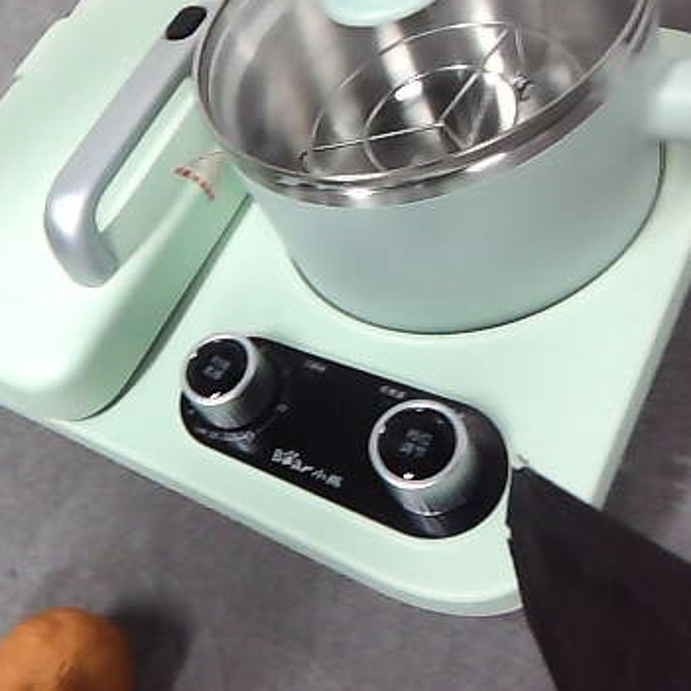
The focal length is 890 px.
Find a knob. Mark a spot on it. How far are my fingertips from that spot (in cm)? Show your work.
Where the fingertips would meet: pixel (237, 501), depth ≈ 12.3 cm
Knob: pixel (229, 378), depth ≈ 33.8 cm
Forward = object depth - fingertip depth = 33.8 - 12.3 = 21.5 cm
Right of the fingertips ≈ -0.1 cm
Down from the fingertips ≈ 0.5 cm
Straight-line distance = sqrt(forward^2 + right^2 + down^2) = sqrt(21.5^2 + (-0.1)^2 + 0.5^2) = 21.5 cm
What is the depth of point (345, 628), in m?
0.344
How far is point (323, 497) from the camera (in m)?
0.316
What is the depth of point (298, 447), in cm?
33.0
